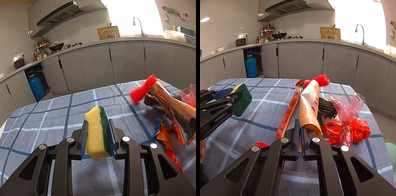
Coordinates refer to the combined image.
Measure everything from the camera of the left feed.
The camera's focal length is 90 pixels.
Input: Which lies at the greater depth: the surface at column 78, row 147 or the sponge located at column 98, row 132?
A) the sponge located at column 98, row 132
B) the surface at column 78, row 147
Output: A
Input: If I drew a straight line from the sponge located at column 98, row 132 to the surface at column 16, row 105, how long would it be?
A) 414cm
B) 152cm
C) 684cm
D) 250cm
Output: B
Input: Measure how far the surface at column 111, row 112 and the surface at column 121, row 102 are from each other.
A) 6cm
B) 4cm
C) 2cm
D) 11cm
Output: A
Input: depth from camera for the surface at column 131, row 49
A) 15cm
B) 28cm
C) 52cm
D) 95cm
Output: D
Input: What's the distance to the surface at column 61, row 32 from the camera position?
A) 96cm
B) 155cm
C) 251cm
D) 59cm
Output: B
